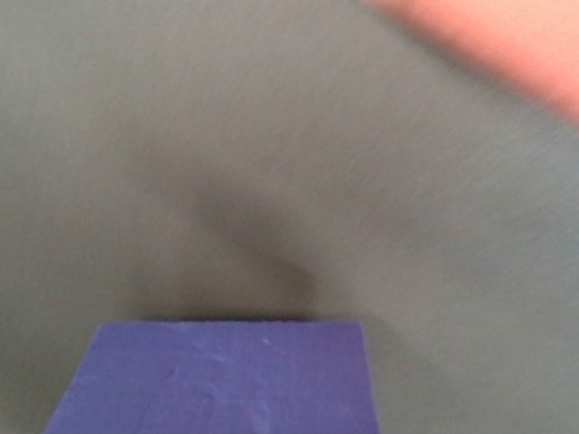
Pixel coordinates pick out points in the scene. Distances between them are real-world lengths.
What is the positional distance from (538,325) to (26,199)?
132 millimetres

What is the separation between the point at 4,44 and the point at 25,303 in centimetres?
6.4

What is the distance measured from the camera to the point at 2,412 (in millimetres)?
180

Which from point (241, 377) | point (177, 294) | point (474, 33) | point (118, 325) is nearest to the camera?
point (474, 33)

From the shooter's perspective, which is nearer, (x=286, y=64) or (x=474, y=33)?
(x=474, y=33)

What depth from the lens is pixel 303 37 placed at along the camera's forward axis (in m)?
0.148

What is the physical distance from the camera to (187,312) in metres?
0.170

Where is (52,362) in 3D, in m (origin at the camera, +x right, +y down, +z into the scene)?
(-0.064, 0.039, 0.175)

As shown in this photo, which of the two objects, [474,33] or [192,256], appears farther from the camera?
[192,256]

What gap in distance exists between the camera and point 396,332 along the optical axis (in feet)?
0.564

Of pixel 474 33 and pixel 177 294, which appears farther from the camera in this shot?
pixel 177 294

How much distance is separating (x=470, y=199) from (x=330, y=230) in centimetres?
3.4

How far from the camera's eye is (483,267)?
166mm

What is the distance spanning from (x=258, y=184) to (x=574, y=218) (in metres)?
0.076

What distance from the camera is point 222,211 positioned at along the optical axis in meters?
0.161

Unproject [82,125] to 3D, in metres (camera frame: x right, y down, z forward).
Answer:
(-0.048, -0.021, 0.155)

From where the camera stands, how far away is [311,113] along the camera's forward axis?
15.4 cm

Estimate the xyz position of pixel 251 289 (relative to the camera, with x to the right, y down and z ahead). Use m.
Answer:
(-0.010, 0.018, 0.168)

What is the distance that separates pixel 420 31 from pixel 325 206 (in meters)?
0.044

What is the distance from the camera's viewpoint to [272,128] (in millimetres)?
155

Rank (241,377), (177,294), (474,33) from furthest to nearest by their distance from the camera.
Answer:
(177,294) > (241,377) > (474,33)

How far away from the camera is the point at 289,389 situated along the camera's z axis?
0.125 m

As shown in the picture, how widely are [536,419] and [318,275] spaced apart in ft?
0.241
